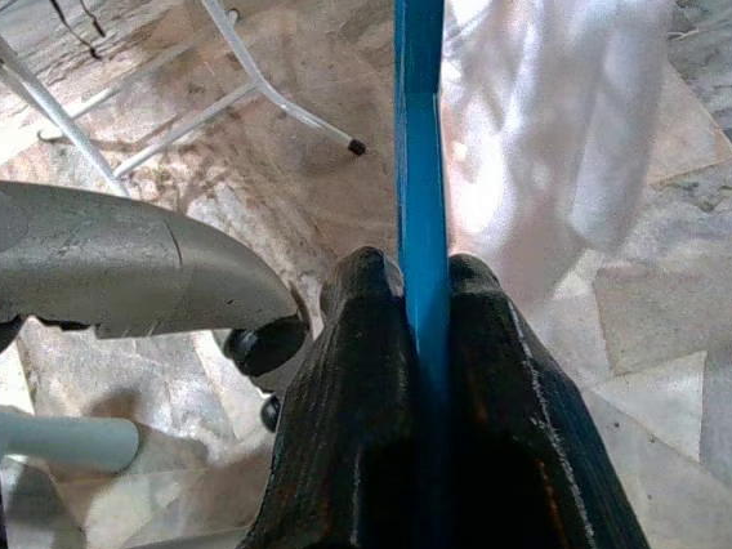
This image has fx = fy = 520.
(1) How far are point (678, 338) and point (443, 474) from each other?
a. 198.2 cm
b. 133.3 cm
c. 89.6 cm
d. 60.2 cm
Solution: c.
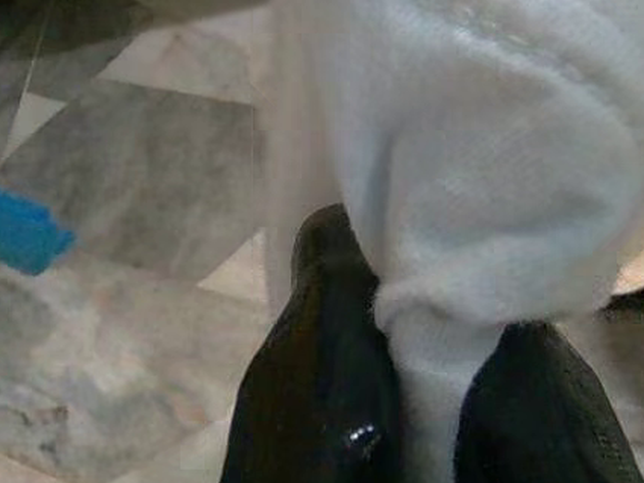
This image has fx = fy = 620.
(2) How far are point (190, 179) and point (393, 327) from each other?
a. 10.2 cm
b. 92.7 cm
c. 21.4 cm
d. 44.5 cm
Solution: b.
